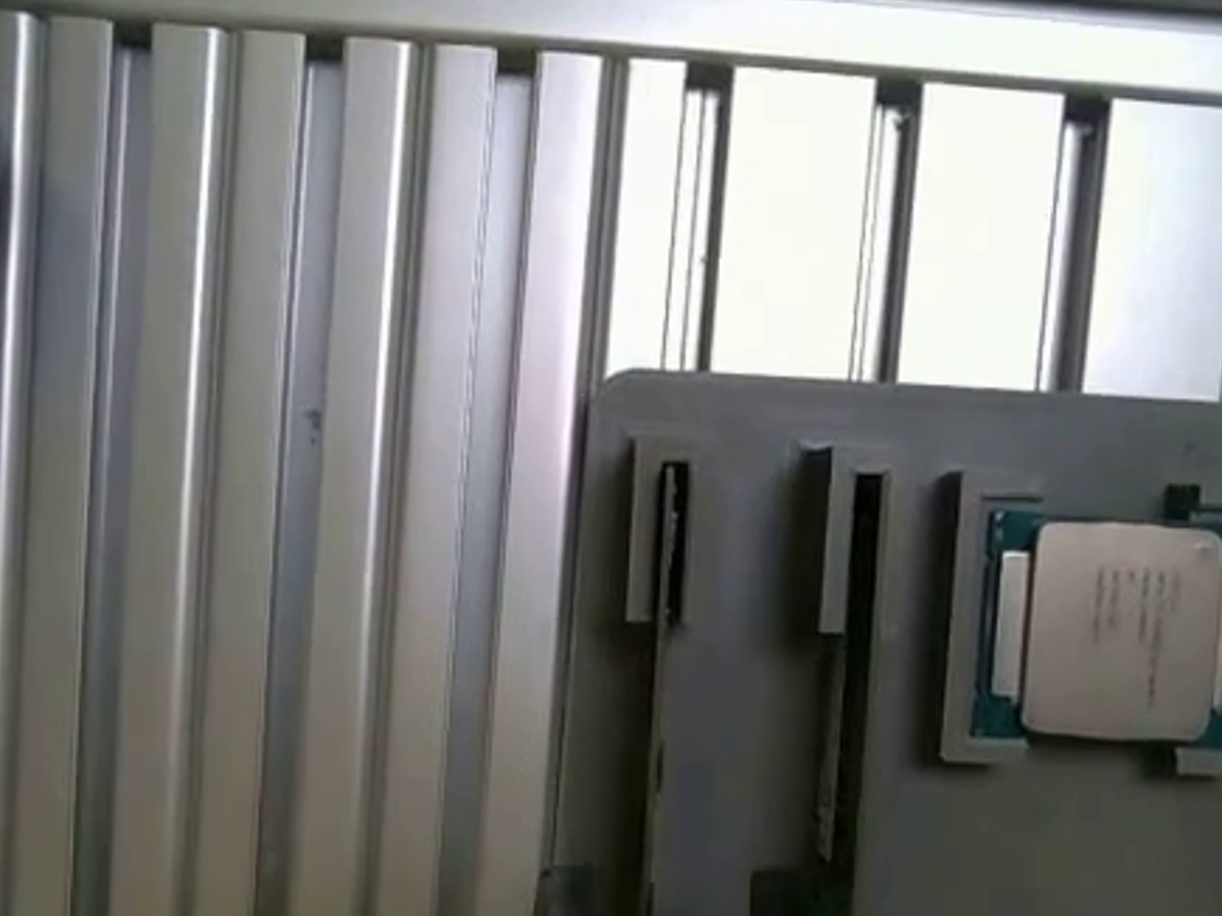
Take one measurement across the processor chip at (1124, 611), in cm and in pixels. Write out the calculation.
Real span ≈ 4.2 cm
Endpoints: (1117, 736), (1129, 523)
Span in the image = √((1129 − 1117)² + (736 − 523)²) = 213 px
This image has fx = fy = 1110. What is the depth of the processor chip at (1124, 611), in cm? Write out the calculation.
Depth = focal length × real span ÷ span in the image = 1110 × 4.2 ÷ 213 = 21.9 cm
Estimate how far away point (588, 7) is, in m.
0.229
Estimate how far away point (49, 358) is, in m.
0.233
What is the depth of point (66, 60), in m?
0.229
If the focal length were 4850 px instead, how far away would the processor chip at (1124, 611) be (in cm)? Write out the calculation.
Depth = focal length × real span ÷ span in the image = 4850 × 4.2 ÷ 213 = 95.6 cm
